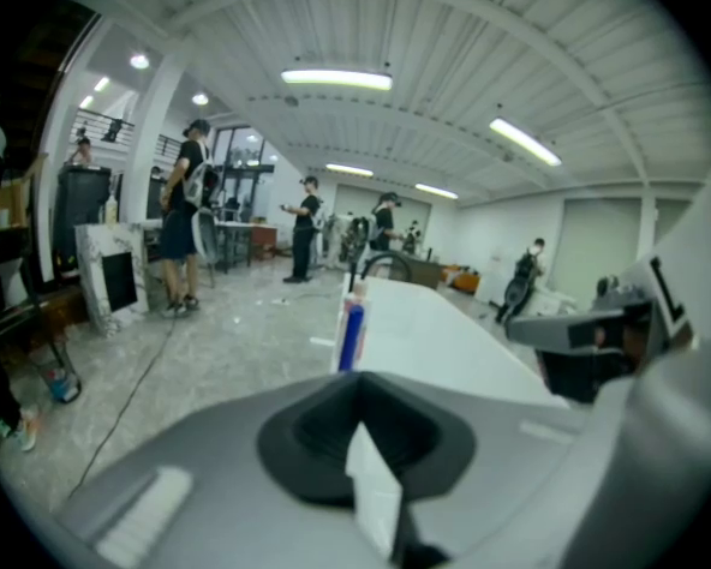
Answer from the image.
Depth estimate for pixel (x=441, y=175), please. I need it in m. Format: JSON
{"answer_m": 3.965}
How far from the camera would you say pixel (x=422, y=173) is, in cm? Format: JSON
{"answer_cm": 398.0}
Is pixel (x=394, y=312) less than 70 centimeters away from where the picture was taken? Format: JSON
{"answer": false}
